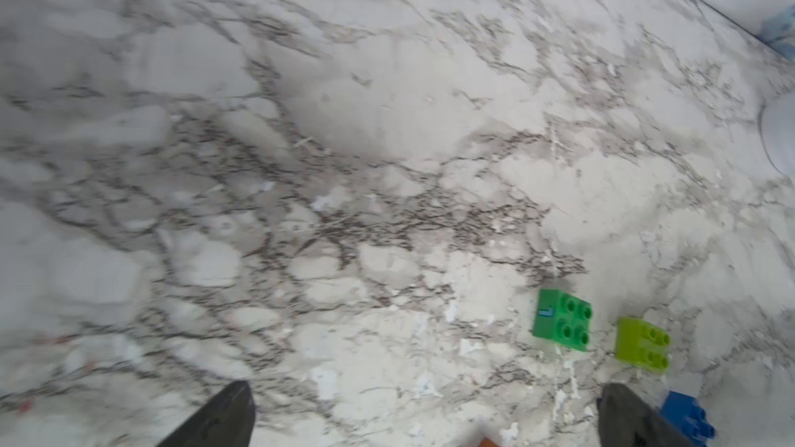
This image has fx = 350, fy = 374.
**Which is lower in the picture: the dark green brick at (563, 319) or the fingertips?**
the fingertips

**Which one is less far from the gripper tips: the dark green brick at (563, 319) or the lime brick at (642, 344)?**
the dark green brick

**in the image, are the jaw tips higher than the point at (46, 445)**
yes

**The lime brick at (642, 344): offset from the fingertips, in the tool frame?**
right: 0.165 meters, down: 0.126 meters, forward: 0.128 meters

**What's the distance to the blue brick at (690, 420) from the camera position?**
0.275 meters

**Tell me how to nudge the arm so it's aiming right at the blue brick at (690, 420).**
right: 0.208 meters, down: 0.181 meters

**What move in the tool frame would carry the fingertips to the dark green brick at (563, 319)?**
right: 0.096 meters, down: 0.092 meters, forward: 0.118 meters

